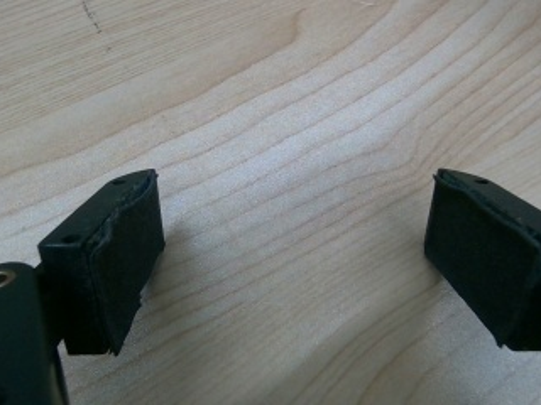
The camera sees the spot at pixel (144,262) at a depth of 3.2 inches.
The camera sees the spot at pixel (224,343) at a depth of 3.6 inches.
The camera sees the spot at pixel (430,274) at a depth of 3.9 inches.
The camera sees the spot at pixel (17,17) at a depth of 5.5 inches.
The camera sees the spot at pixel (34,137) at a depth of 4.6 inches.
